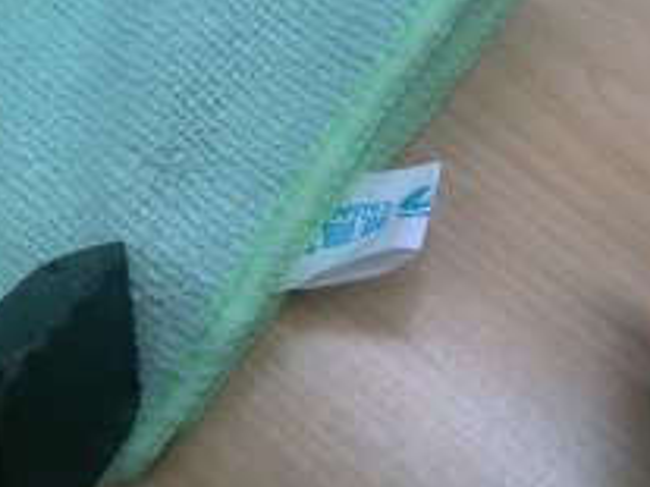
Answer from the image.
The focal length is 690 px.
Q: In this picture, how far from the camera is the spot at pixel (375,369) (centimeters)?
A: 10.5 centimeters.
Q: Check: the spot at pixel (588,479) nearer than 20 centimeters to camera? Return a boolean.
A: True
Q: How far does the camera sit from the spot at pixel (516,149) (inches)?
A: 4.7 inches.
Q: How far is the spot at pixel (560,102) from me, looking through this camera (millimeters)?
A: 125 millimeters.
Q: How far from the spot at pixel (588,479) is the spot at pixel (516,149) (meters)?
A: 0.056 meters.
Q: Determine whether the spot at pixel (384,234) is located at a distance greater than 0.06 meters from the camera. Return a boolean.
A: True
